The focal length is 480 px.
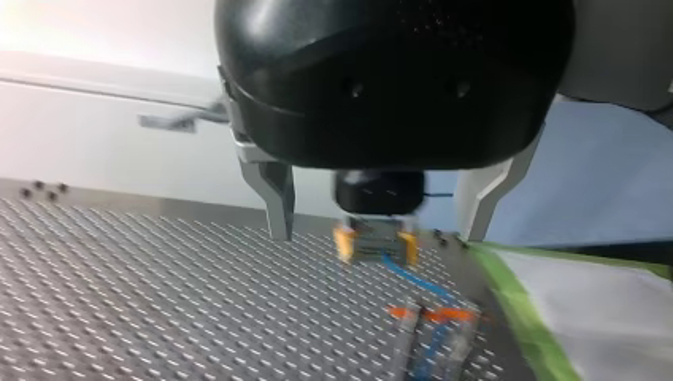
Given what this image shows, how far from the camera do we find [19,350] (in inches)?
13.99

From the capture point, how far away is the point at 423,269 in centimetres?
57.6

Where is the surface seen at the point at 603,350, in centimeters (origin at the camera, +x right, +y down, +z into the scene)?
(26.2, 14.5, 48.5)

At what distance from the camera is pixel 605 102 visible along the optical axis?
1112 millimetres

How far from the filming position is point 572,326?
0.52m

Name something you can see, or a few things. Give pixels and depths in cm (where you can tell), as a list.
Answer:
- held connector [376, 242]: 38.6 cm
- post clip [432, 315]

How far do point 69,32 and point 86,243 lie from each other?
2.559 feet

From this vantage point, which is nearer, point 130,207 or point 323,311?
point 323,311

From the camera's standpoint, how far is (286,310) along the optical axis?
0.45 meters

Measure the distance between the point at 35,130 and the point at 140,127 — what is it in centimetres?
21.8

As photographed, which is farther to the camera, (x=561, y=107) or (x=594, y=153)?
(x=561, y=107)

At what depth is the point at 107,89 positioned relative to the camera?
1.01 metres

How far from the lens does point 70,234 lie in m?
0.52

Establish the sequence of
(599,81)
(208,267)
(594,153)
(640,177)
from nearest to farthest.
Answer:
1. (208,267)
2. (640,177)
3. (594,153)
4. (599,81)

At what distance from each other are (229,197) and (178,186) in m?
0.12

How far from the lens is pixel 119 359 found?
0.36 m

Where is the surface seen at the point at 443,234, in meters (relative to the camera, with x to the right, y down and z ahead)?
(0.145, 0.041, 0.685)

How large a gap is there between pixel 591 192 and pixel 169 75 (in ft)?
3.03
